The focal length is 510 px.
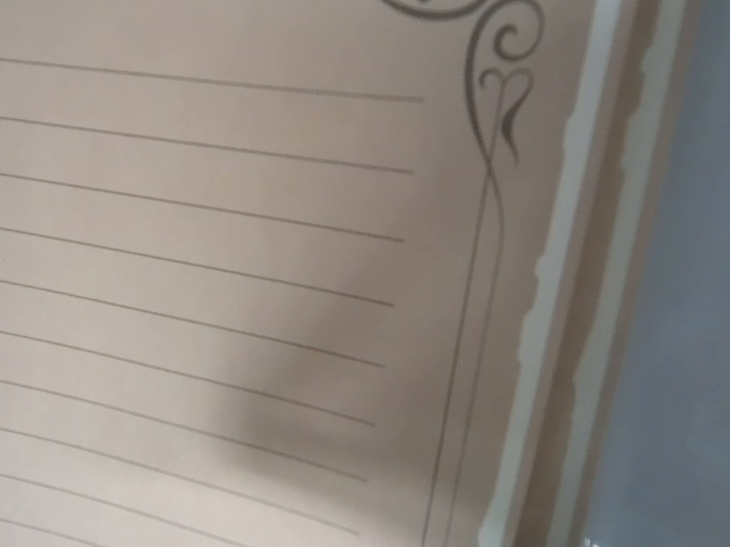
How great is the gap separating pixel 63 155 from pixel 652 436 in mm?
128

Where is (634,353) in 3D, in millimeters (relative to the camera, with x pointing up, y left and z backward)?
(-13, -47, -94)

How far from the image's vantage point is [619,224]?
0.301ft

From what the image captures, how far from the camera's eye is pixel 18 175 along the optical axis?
0.357 feet

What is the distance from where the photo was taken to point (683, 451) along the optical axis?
0.094 metres

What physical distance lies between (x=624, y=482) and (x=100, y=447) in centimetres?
11.2

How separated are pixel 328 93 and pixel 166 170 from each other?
0.037 m

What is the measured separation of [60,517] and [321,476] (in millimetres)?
70

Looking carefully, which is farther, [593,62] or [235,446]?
[235,446]

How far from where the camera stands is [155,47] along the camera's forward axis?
0.333 feet

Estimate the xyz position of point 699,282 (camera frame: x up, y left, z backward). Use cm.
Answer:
(-0.2, -5.5, -9.0)

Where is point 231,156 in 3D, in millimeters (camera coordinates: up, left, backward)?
(22, 28, -102)

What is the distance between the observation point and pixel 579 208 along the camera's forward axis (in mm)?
93

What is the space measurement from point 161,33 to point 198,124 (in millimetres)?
18

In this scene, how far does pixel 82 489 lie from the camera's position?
11.8 centimetres

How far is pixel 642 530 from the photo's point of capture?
0.318ft

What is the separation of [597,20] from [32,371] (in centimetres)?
13.5

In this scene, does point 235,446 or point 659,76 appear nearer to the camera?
point 659,76

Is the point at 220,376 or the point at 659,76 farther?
the point at 220,376

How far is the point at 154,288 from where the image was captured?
109 mm

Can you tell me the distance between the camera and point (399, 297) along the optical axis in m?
0.100
